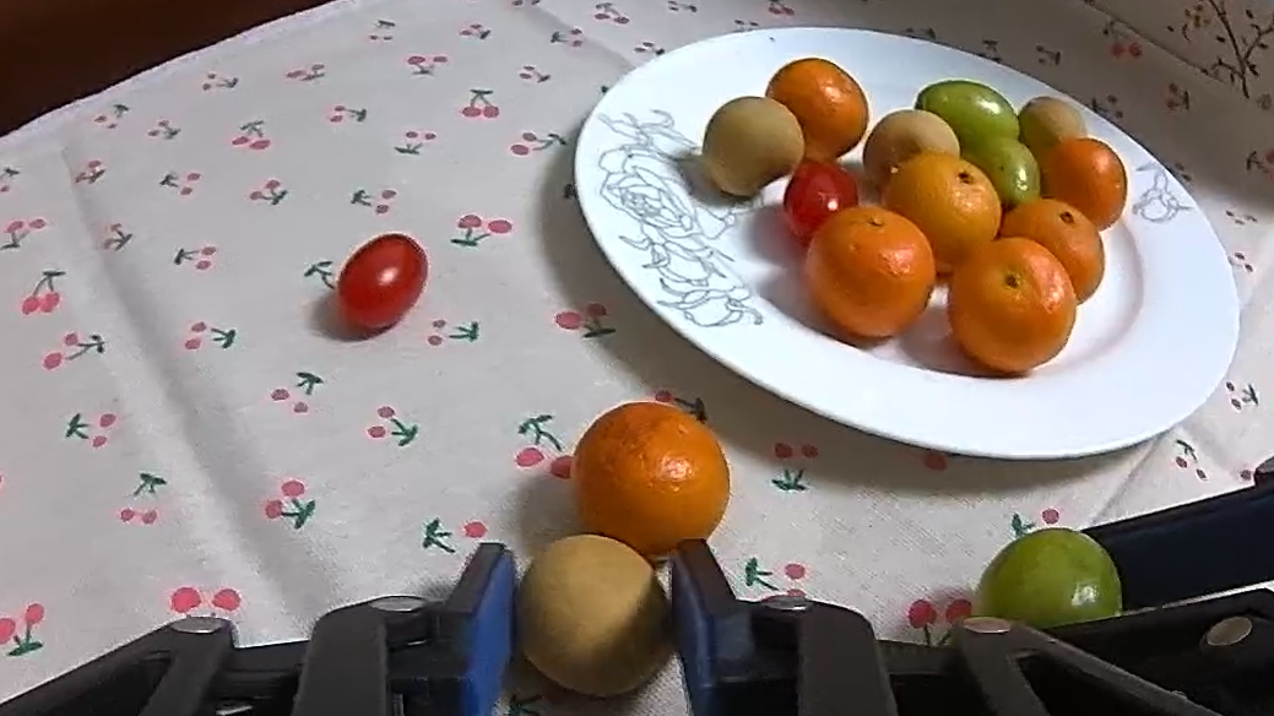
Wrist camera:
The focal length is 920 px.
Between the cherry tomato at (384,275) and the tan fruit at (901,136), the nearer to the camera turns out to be the cherry tomato.
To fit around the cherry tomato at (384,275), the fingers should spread 2.6 centimeters.
